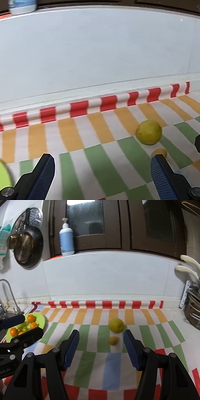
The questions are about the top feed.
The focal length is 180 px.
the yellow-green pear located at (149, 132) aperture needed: 5.1 cm.
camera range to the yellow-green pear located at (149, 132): 32.5 cm.
